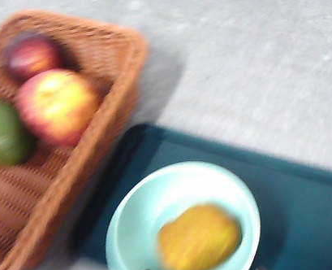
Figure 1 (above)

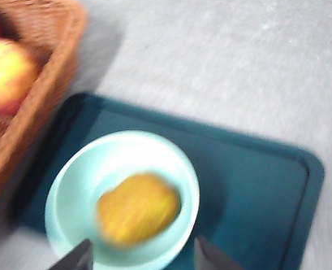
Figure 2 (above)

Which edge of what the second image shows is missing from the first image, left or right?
right
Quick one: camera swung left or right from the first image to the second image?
right
